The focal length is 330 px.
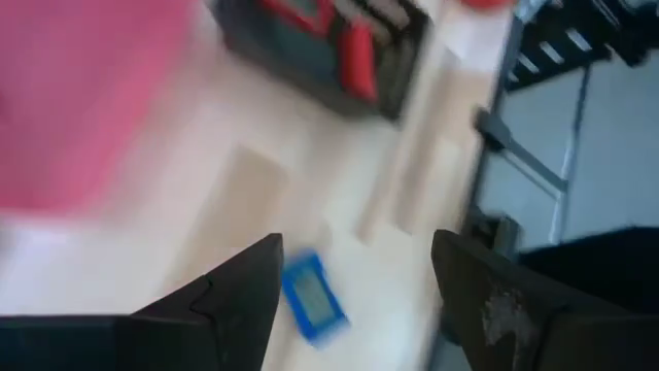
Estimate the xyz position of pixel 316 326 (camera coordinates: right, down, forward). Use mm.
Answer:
(-11, 102, 248)

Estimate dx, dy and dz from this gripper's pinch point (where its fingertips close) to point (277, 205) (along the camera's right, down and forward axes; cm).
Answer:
(-5.2, -0.6, 14.6)

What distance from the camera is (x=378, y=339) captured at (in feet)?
0.921

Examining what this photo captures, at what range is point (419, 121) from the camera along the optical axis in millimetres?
331

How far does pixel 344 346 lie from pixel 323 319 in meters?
0.036

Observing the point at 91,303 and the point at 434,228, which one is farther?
the point at 434,228

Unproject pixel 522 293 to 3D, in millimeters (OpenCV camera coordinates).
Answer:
(37, 20, 65)

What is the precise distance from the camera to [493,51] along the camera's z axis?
1.299 feet

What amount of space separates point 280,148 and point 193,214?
0.082 metres

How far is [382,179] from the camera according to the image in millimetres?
302

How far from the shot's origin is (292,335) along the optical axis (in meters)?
0.248

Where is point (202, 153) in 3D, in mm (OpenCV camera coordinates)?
(-92, -25, 236)

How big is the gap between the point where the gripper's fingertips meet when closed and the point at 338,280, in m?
0.171

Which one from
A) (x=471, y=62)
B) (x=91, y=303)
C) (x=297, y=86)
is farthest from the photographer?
(x=471, y=62)

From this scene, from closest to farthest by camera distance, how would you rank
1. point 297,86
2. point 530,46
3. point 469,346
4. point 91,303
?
point 469,346
point 91,303
point 297,86
point 530,46

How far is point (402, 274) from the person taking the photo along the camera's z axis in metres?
0.299

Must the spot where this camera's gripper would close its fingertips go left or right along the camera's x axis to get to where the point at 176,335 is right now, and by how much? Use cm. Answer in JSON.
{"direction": "left", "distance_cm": 3.2}

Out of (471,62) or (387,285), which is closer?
(387,285)

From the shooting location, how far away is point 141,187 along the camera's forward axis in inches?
8.52

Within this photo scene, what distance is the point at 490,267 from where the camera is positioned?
0.077 meters

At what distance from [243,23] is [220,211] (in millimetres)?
135

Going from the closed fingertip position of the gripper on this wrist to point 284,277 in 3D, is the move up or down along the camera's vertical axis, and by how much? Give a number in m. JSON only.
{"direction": "down", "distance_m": 0.047}

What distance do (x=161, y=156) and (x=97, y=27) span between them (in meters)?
0.093

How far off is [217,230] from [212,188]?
30mm

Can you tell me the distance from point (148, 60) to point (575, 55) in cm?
63.3

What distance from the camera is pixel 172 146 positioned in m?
0.228
